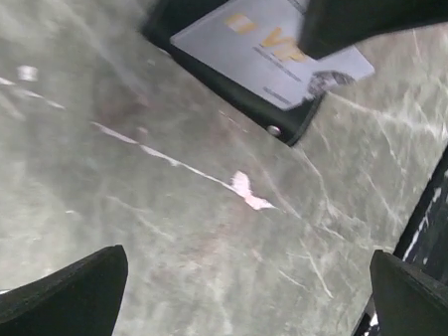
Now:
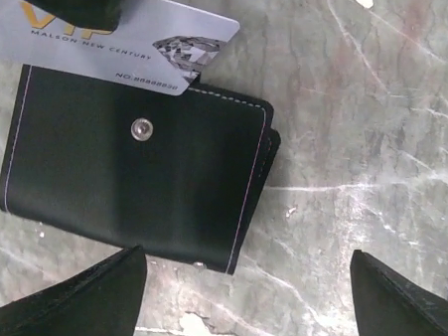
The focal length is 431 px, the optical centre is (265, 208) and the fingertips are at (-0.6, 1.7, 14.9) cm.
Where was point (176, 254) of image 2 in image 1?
[257, 114]
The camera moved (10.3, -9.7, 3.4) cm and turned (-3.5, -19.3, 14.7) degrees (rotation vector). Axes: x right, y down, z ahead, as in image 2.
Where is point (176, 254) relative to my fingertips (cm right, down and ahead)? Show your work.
Match in image 1: (257, 114)
Lens distortion: small
With the camera's turn undone = (257, 114) rotated by (3.5, 19.3, -14.7) degrees = (377, 68)
Parallax in x = 377 - 176 = 201 px
Pixels from centre = 377 - 265 = 112 px
Depth = (focal length * move right - pixels from centre * move ahead) / parallax = (431 * 10.3 - 112 * 3.4) / 201 = (4439.3 - 380.8) / 201 = 4058.5 / 201 = 20.2 cm
Right of the camera = (x - centre x) * depth / focal length = (176 - 265) * 20.2 / 431 = -4.2 cm
Down from the camera = (y - centre y) * depth / focal length = (254 - 208) * 20.2 / 431 = 2.2 cm
Offset = (right, down, depth) - fingertips = (-4.2, 2.2, 20.2) - (-0.6, 1.7, 14.9) = (-3.6, 0.5, 5.3) cm
Between the fingers? no
